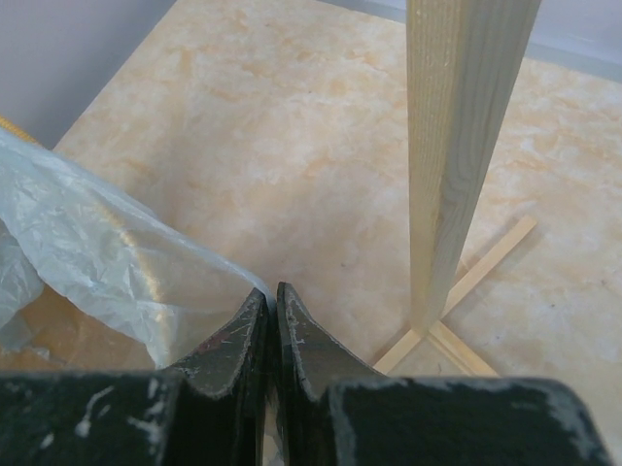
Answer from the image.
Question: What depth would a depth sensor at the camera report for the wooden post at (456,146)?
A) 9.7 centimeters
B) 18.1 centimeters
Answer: A

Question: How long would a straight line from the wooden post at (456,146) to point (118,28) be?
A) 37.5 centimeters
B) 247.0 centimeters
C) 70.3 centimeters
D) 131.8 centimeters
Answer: C

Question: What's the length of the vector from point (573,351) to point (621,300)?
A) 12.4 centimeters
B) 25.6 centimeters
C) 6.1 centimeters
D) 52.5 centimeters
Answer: C

